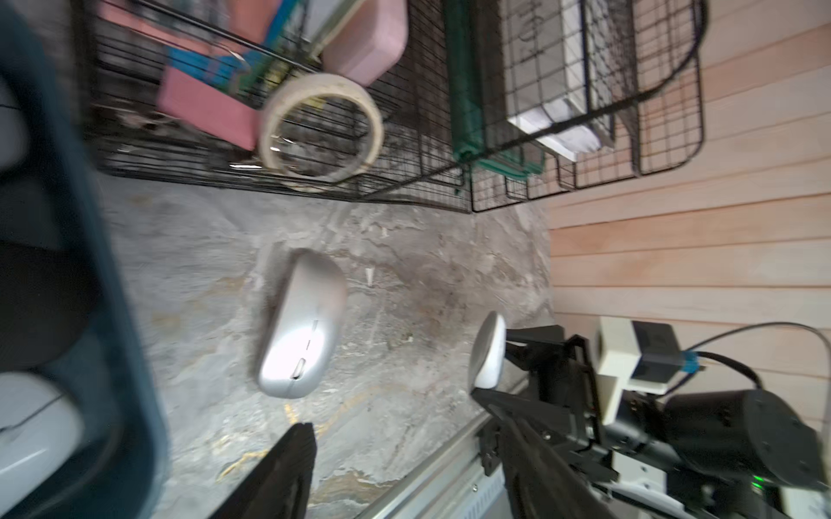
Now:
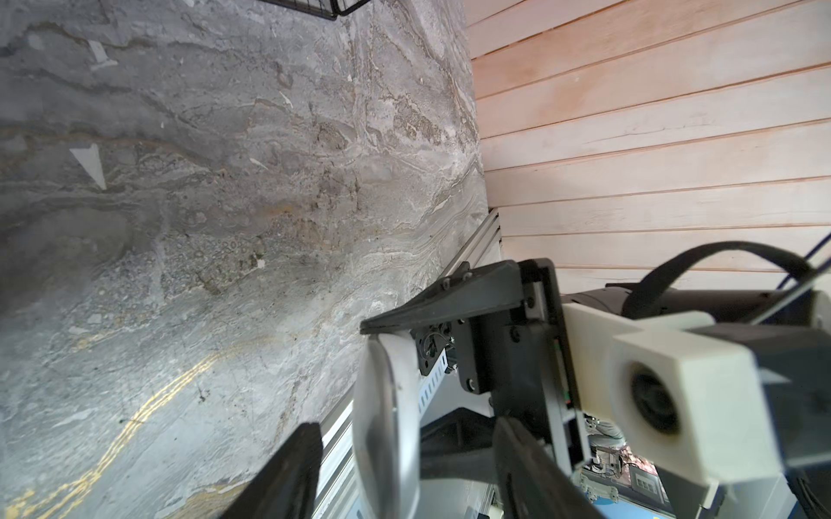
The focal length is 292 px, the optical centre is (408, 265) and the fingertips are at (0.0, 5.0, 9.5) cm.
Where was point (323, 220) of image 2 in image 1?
[444, 322]
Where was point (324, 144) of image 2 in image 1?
[452, 277]
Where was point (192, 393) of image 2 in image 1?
[366, 403]
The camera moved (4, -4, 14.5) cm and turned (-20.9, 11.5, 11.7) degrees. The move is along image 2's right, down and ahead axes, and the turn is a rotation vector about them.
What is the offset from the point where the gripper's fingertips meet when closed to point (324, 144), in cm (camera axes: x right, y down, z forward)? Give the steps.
In image 1: (452, 277)
Lens distortion: small
Without the rotation = (452, 277) rotated by (20.9, -11.5, -11.7) degrees = (384, 164)
Disparity in x = 384 − 324 = 60 px
Pixels from centre = 384 − 408 = -24 px
Depth = (focal length × move right − pixels from centre × move ahead) ÷ disparity = (292 × 4 − (-24) × 14.5) ÷ 60 = (1168 − (-348)) ÷ 60 = 1516 ÷ 60 = 25.3 cm
Right of the camera ≈ -7.2 cm
Down from the camera ≈ -9.8 cm
From the fingertips = (right, down, depth) − fingertips = (-7.2, -9.8, 25.3) − (0.0, 5.0, 9.5) = (-7.2, -14.8, 15.8) cm
Is that point where the fingertips would close? no
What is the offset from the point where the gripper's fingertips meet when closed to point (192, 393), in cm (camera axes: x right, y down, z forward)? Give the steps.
In image 1: (366, 403)
Lens distortion: small
Without the rotation = (366, 403) rotated by (20.9, -11.5, -11.7) degrees = (328, 302)
Disparity in x = 328 − 192 = 136 px
Pixels from centre = 328 − 408 = -80 px
Depth = (focal length × move right − pixels from centre × move ahead) ÷ disparity = (292 × 4 − (-80) × 14.5) ÷ 136 = (1168 − (-1160)) ÷ 136 = 2328 ÷ 136 = 17.1 cm
Right of the camera ≈ -12.6 cm
Down from the camera ≈ 7.1 cm
From the fingertips = (right, down, depth) − fingertips = (-12.6, 7.1, 17.1) − (0.0, 5.0, 9.5) = (-12.6, 2.1, 7.6) cm
Is that point where the fingertips would close? no
